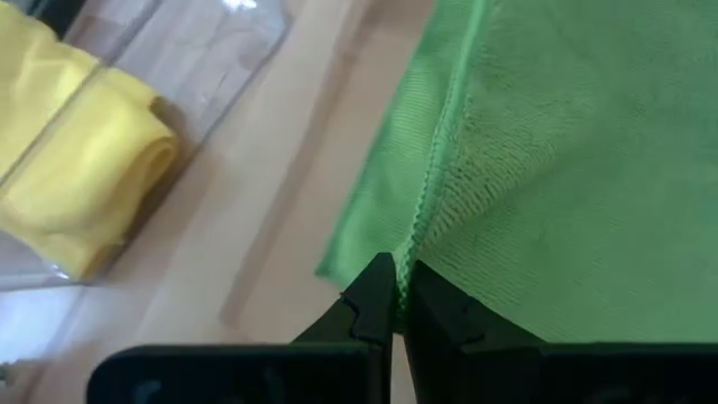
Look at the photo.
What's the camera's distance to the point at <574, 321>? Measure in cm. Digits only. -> 16.0
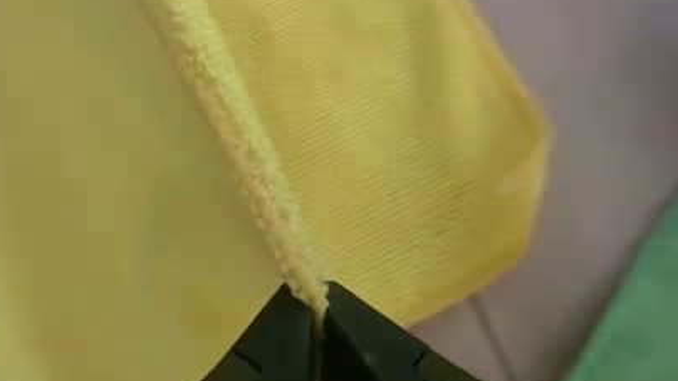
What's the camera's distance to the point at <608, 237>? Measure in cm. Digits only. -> 16.9
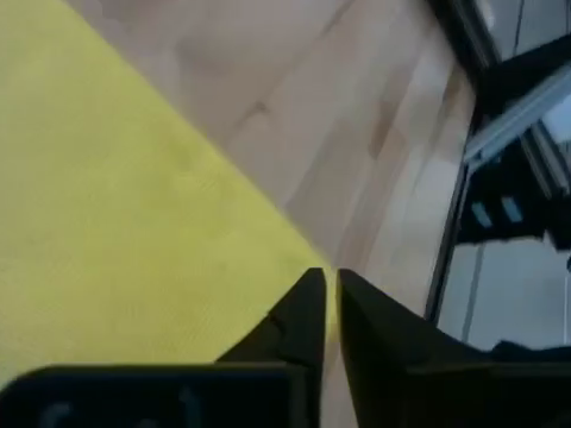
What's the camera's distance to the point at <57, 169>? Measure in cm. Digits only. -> 13.1
